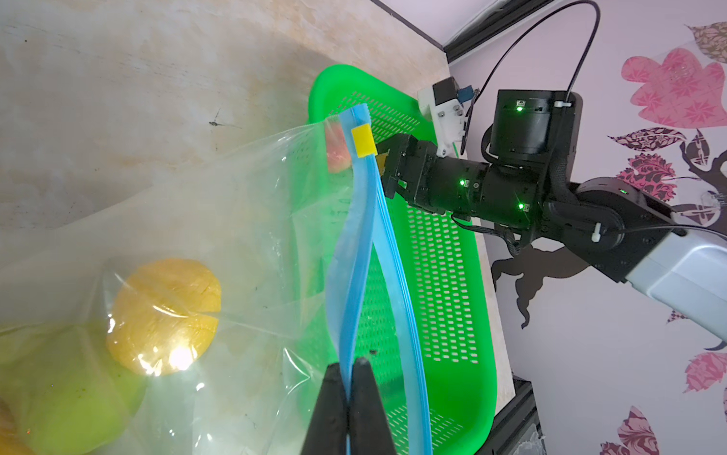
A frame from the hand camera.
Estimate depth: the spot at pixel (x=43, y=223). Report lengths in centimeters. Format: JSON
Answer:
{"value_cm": 20.9}
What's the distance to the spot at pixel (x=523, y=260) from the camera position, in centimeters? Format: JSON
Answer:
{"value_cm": 72.4}
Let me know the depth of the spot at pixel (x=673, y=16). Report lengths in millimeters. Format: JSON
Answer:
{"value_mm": 546}
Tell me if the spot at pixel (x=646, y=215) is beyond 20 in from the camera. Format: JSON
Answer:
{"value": false}
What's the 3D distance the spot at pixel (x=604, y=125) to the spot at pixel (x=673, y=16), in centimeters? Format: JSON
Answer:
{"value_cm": 18.4}
